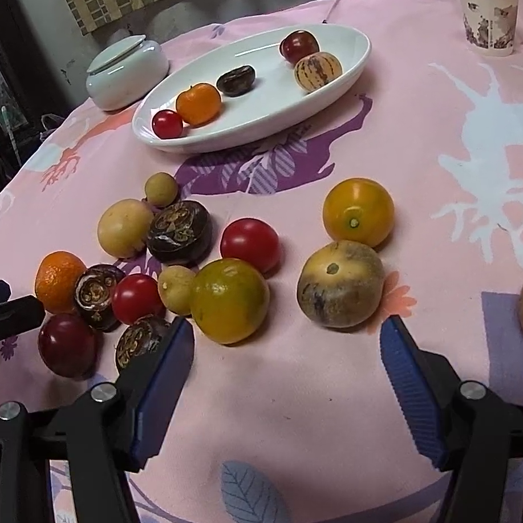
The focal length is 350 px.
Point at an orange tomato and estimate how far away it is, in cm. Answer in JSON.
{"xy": [358, 209], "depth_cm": 16.5}
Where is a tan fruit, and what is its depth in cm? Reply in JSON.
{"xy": [124, 224], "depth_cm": 22.5}
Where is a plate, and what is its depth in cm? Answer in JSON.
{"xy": [272, 98], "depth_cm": 32.3}
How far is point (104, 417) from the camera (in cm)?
6.6
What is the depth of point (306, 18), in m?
0.466
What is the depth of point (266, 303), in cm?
16.1
